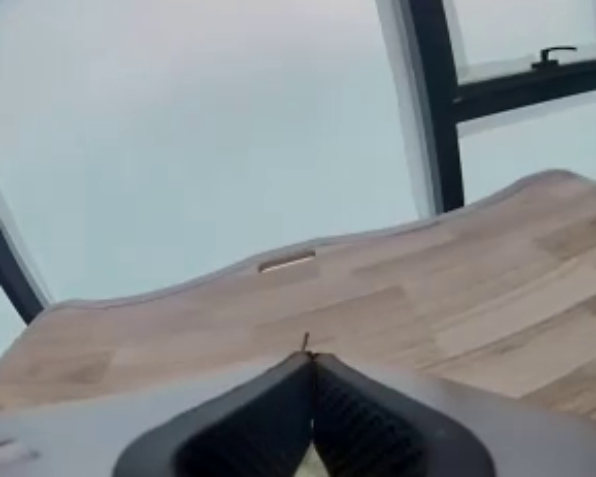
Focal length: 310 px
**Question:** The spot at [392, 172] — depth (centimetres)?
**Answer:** Around 95 centimetres

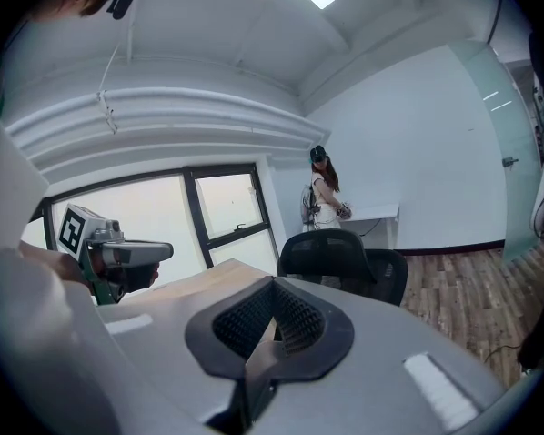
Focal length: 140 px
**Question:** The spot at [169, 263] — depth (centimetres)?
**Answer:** Around 122 centimetres

